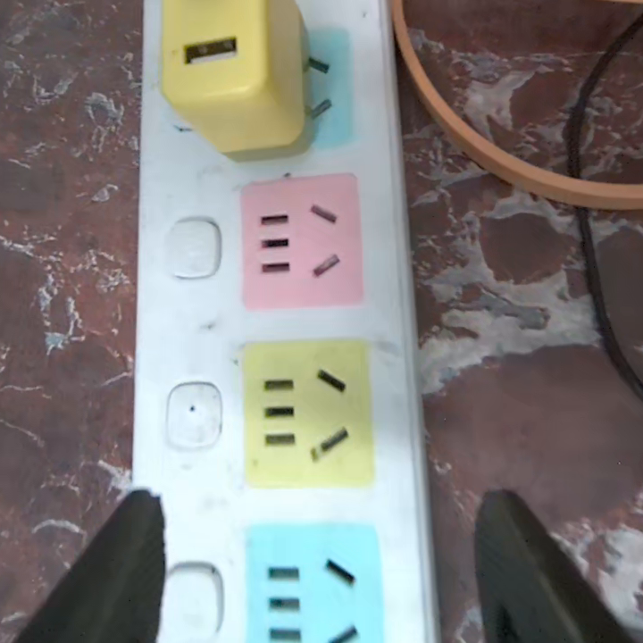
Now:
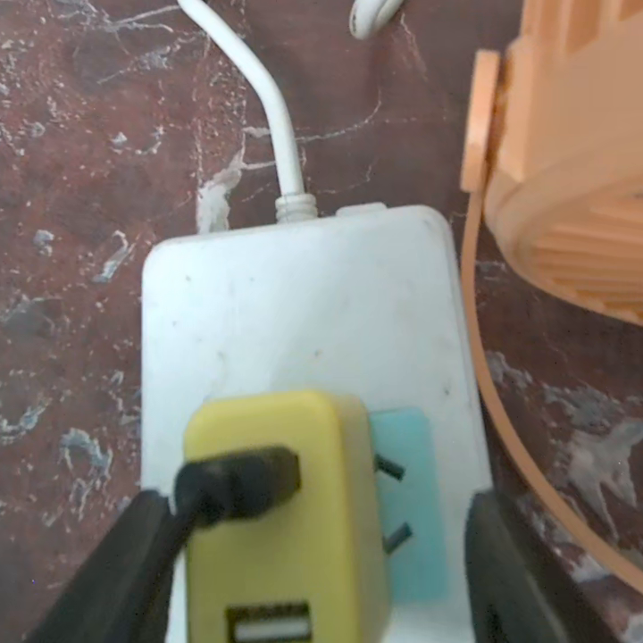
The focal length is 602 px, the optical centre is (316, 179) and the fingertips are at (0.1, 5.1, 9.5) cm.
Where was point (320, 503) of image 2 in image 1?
out of view
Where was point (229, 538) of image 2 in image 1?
[187, 0]
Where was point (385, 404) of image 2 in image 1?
[319, 25]
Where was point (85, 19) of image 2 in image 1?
out of view
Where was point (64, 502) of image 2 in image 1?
[88, 141]
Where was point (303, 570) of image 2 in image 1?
[232, 19]
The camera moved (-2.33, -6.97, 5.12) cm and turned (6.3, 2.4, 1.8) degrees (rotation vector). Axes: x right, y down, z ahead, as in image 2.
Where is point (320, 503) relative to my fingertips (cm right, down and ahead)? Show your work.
Same point in image 1: out of view, so can't triangulate
Depth ≈ 8.8 cm
Right of the camera ≈ 0.1 cm
Down from the camera ≈ 4.4 cm
From the fingertips = (right, down, depth) − fingertips = (0.1, 4.4, 8.8) − (0.1, 5.1, 9.5) = (0.0, -0.7, -0.7) cm
If I closed now, would that point be between the fingertips? yes
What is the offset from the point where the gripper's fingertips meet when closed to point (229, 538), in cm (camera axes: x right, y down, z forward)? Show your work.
Same point in image 1: (187, 0)
Lens distortion: small, but non-square pixels can throw off triangulation
Depth ≈ 8.8 cm
Right of the camera ≈ -1.3 cm
Down from the camera ≈ 4.9 cm
From the fingertips = (right, down, depth) − fingertips = (-1.3, 4.9, 8.8) − (0.1, 5.1, 9.5) = (-1.4, -0.2, -0.7) cm
If I closed now, would that point be between the fingertips? yes
